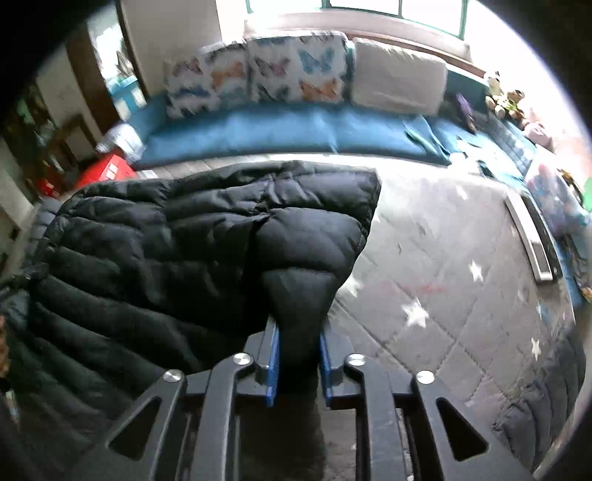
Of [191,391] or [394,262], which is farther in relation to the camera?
[394,262]

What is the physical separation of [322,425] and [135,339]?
15.6 cm

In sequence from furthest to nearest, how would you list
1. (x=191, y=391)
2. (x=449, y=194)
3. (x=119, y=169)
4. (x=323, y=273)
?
1. (x=119, y=169)
2. (x=449, y=194)
3. (x=323, y=273)
4. (x=191, y=391)

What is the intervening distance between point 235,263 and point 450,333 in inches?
8.03

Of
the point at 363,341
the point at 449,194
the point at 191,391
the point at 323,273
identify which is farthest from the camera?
the point at 449,194

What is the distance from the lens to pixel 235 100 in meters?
1.276

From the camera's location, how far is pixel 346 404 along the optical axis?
63 mm

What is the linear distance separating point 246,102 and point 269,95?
0.172m

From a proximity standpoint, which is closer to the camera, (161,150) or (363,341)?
(363,341)

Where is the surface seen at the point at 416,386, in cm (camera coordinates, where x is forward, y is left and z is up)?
(6.0, -4.1, -4.6)

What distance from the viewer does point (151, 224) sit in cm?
19.0

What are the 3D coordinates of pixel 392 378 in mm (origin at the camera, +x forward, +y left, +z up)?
(68, -34, -46)

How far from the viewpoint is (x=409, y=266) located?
215 millimetres

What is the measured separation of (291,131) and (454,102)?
1397 millimetres

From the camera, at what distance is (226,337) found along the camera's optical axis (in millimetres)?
142

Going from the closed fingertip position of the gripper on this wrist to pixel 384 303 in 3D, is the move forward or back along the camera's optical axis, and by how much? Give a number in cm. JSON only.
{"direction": "forward", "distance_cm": 6.5}

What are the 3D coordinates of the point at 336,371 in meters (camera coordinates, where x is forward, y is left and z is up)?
(0.071, -0.014, -0.042)

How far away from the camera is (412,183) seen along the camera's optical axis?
0.958ft

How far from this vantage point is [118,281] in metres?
0.152

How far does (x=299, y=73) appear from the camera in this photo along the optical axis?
1.124 m

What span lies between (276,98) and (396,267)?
149.7cm

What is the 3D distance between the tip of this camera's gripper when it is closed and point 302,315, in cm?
2.7

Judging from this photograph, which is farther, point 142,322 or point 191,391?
point 142,322

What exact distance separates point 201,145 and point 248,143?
0.259 metres

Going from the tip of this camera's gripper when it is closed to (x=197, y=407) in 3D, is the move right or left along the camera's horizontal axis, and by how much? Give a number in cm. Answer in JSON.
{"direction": "left", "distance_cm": 3.7}

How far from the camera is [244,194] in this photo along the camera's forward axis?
183 millimetres

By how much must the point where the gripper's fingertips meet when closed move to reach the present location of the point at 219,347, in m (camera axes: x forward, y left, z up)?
(0.008, 0.054, -0.028)
